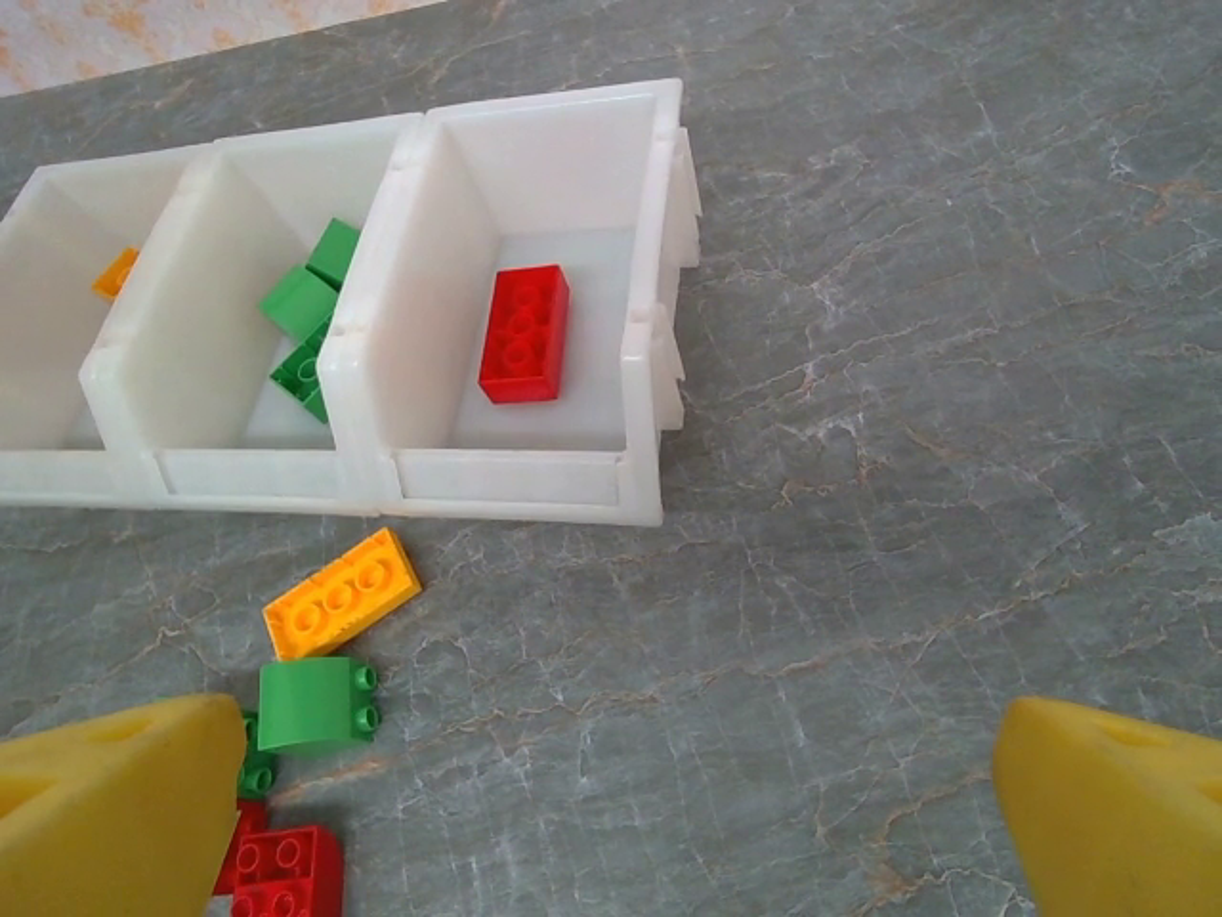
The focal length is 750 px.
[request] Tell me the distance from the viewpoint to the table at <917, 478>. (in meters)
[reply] approximately 0.290 m
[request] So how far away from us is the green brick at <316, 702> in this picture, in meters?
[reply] approximately 0.282 m
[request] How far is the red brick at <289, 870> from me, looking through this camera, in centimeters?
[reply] approximately 26.1 cm
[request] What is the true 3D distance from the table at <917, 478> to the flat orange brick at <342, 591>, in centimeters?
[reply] approximately 24.0 cm
